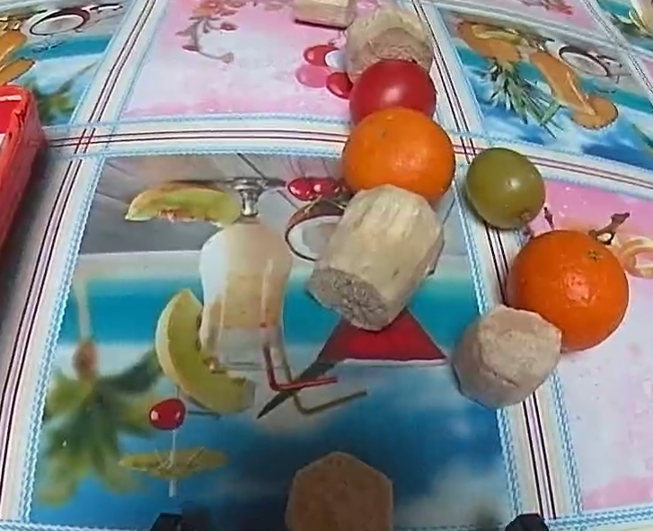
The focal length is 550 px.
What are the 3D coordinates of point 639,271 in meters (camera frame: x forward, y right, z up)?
(0.180, 0.114, 0.002)

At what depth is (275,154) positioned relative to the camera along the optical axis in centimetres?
19.0

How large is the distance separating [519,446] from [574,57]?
0.243 meters

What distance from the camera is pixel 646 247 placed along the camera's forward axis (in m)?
0.188

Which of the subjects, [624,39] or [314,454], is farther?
[624,39]

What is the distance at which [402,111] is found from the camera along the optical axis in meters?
0.163

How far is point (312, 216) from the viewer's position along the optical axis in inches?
6.81

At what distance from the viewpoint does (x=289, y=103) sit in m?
0.209

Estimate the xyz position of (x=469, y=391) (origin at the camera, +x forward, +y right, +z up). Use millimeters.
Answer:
(138, 37, -32)

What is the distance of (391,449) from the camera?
0.426 ft

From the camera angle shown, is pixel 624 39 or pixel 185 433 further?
pixel 624 39

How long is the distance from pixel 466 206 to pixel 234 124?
3.46 inches

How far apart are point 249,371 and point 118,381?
0.114 ft

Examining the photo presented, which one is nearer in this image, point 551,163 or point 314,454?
point 314,454

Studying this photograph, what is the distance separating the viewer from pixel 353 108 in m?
0.187

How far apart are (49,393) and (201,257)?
0.058 meters

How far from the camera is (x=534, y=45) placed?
0.917 feet
